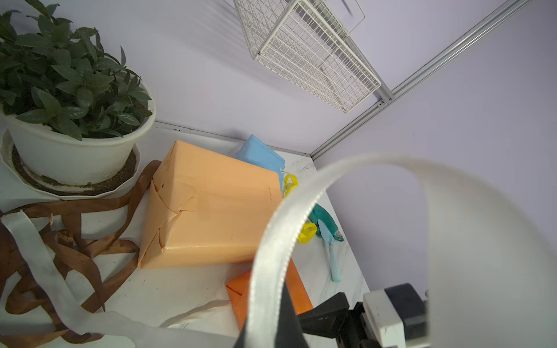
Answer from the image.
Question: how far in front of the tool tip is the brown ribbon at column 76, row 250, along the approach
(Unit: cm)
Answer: 13.3 centimeters

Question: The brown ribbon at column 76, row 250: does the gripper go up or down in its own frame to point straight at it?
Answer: down

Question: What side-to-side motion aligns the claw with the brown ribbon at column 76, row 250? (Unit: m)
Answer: 0.276 meters to the left

